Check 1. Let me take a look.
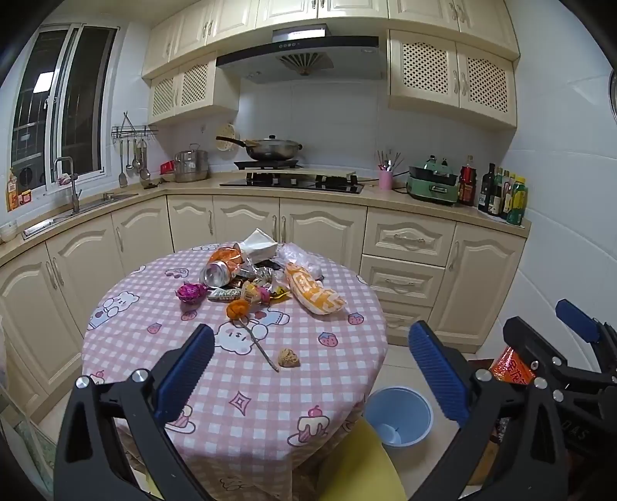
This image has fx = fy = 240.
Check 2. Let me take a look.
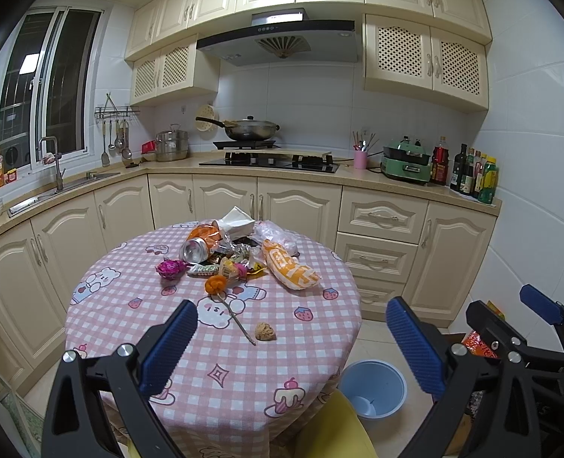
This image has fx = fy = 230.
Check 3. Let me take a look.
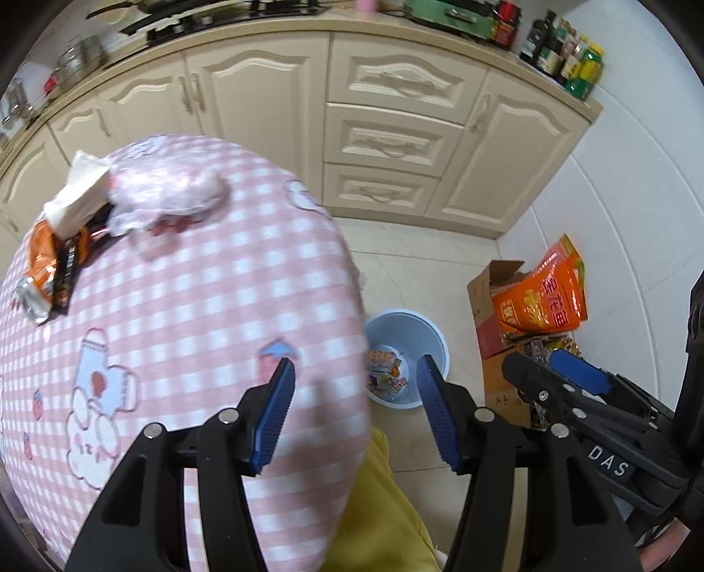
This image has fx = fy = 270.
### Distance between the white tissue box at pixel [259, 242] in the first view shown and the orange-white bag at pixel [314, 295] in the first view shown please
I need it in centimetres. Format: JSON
{"result_cm": 21.9}

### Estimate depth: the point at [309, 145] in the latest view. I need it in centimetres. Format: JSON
{"result_cm": 74.8}

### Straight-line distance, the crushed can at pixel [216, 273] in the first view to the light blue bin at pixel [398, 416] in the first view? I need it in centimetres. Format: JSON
{"result_cm": 85.1}

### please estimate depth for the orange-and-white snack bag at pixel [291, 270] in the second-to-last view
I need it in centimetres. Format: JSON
{"result_cm": 36.8}

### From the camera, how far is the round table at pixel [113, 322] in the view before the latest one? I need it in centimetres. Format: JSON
{"result_cm": 26.5}

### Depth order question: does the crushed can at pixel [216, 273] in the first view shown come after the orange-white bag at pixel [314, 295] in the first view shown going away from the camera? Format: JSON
{"result": true}

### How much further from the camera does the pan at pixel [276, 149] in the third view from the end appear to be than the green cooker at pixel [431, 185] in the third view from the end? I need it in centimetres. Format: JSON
{"result_cm": 25.2}

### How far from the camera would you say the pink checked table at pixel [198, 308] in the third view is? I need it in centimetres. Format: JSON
{"result_cm": 16.4}

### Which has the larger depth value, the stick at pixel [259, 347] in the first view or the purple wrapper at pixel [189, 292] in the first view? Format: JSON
{"result": "purple wrapper"}

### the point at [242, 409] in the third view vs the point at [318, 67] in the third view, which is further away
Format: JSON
{"result": "point at [318, 67] in the third view"}

